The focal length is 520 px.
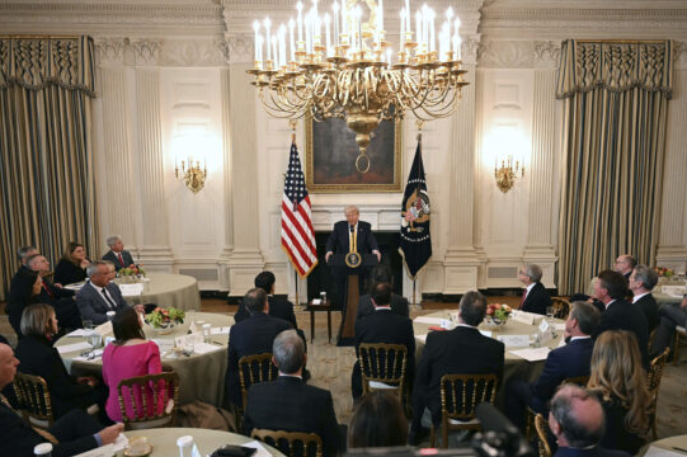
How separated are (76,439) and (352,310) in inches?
164

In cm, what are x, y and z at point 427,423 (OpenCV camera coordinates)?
(72, 168, 445)

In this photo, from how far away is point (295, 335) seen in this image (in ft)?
9.52

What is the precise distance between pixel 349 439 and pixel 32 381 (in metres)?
2.54

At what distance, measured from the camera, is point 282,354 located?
279 cm

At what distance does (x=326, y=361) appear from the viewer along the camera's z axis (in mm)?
6114

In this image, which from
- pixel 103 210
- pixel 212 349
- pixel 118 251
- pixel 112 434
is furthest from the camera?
pixel 103 210

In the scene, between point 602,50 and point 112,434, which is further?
point 602,50

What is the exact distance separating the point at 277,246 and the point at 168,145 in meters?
2.38

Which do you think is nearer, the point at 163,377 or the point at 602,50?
the point at 163,377

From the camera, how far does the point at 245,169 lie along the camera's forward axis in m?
8.21

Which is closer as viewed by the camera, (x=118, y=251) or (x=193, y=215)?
(x=118, y=251)

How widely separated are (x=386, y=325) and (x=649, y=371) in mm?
1893

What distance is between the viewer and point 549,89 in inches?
328

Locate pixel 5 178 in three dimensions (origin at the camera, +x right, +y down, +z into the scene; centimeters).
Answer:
(-527, -78, 821)

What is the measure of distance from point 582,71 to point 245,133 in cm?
536

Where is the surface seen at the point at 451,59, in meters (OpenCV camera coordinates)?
(0.75, -1.17, 3.60)

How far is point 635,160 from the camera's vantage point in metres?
8.37

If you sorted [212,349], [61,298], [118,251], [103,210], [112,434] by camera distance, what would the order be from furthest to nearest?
1. [103,210]
2. [118,251]
3. [61,298]
4. [212,349]
5. [112,434]

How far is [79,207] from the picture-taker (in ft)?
27.2

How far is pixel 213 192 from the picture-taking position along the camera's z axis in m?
8.50

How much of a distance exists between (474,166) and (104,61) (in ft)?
19.7

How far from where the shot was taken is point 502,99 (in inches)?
329
